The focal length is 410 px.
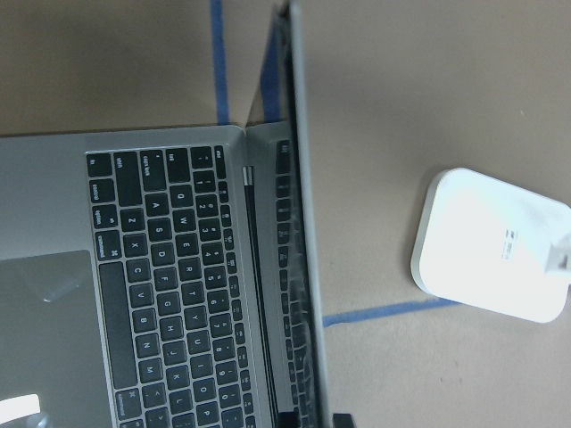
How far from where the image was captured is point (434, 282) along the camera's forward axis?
1.212 feet

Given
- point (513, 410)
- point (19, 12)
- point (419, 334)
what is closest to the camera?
point (19, 12)

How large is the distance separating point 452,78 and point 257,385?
0.328 m

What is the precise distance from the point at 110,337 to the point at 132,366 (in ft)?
0.090

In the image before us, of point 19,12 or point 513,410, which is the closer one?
point 19,12

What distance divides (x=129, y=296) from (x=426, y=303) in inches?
10.20

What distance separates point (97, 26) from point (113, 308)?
0.212 m

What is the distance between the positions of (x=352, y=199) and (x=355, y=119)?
70 millimetres

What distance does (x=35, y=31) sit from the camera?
0.983ft

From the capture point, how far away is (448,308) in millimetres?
391

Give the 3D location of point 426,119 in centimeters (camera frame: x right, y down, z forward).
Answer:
(13.1, -9.0, 38.6)

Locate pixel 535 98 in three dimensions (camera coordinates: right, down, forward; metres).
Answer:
(0.253, -0.120, 0.419)

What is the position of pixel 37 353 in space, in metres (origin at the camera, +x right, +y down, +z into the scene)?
(-0.177, 0.098, 0.294)

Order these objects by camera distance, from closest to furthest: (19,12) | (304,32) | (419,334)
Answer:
1. (19,12)
2. (304,32)
3. (419,334)

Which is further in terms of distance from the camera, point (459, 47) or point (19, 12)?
point (459, 47)

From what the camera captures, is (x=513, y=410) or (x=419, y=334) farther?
(x=513, y=410)

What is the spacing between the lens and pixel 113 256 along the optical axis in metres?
0.308

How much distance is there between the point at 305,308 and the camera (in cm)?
13.4

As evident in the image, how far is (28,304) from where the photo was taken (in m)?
0.293

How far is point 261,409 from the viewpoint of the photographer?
33.4 centimetres

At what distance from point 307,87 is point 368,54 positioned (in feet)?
0.221

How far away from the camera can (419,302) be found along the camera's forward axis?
1.256 ft

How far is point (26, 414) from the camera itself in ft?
0.958
